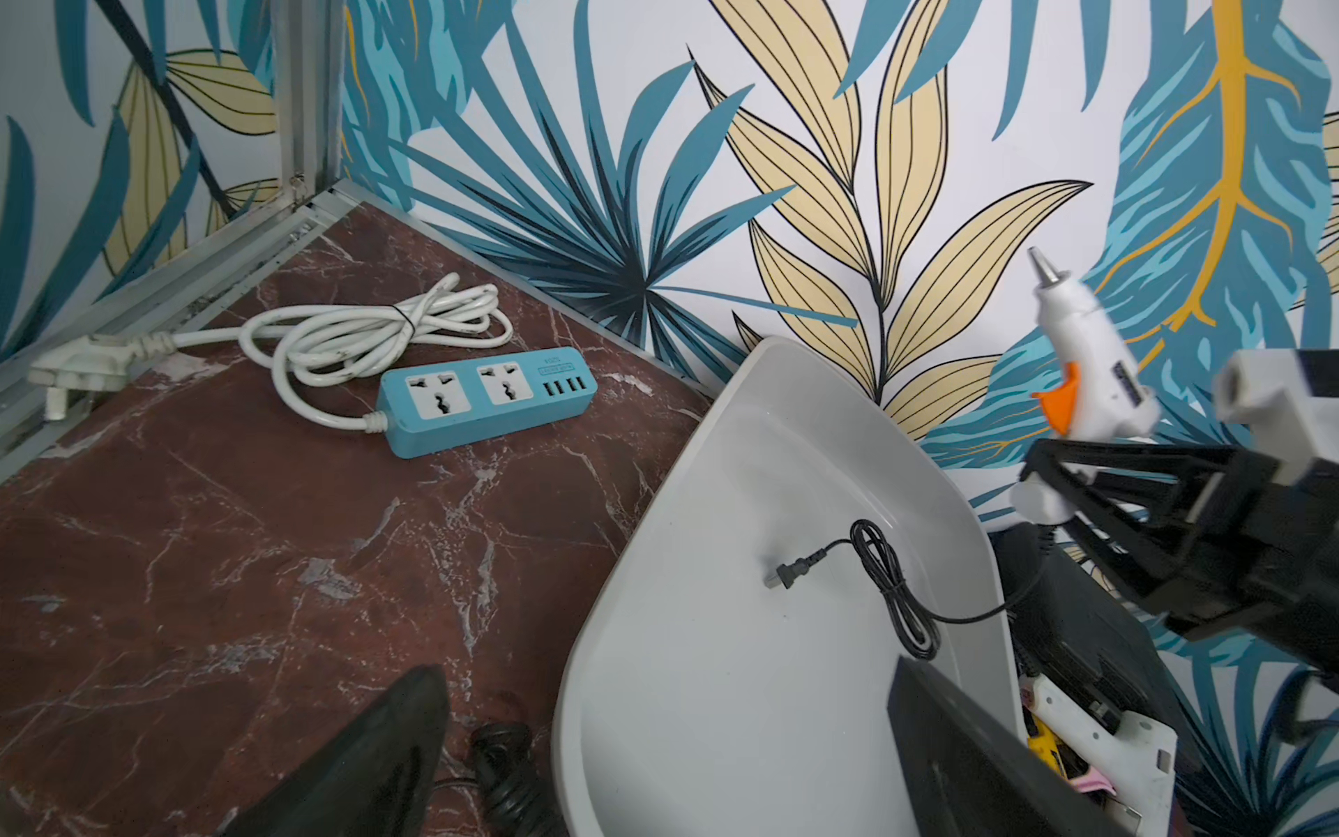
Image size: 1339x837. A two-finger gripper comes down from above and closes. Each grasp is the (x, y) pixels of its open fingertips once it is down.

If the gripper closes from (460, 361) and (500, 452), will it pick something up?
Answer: Yes

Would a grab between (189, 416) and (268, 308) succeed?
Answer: No

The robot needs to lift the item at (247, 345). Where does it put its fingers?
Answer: [[441, 360], [499, 458]]

